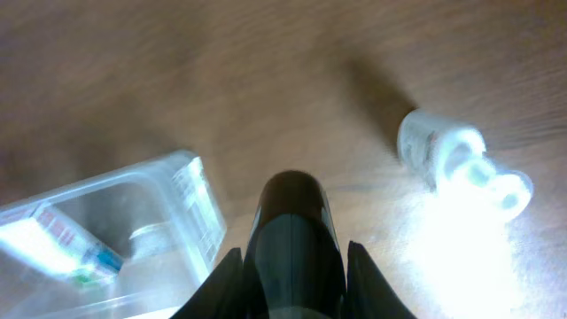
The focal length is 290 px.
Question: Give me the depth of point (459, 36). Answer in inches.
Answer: roughly 10.4 inches

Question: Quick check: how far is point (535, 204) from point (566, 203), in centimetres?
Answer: roughly 3.0 centimetres

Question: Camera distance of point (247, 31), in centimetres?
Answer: roughly 27.6 centimetres

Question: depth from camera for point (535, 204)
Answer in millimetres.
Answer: roughly 303 millimetres

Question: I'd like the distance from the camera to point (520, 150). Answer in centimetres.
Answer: roughly 28.8 centimetres

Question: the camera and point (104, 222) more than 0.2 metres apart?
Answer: yes

